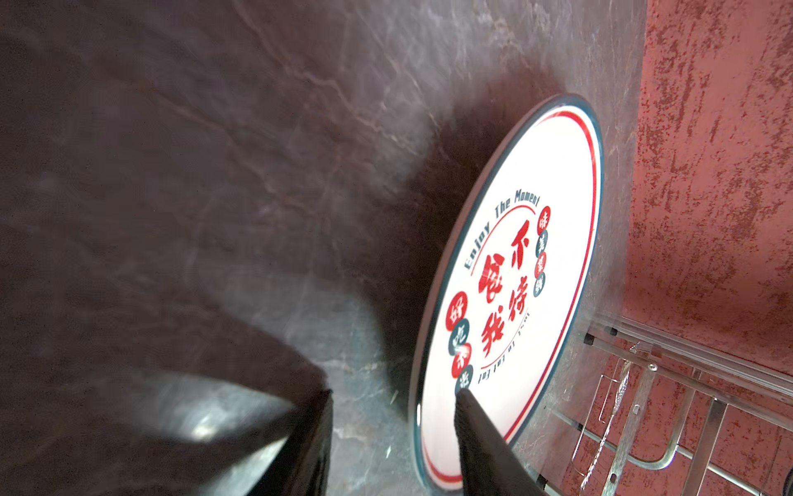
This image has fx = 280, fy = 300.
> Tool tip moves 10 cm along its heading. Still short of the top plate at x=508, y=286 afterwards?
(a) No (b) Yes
(a)
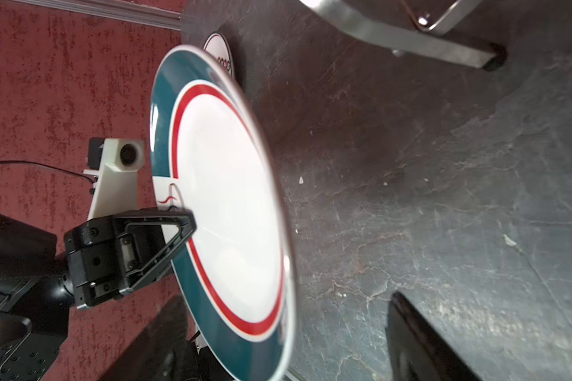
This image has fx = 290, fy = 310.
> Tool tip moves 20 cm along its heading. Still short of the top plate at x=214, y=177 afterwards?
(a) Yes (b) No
(b)
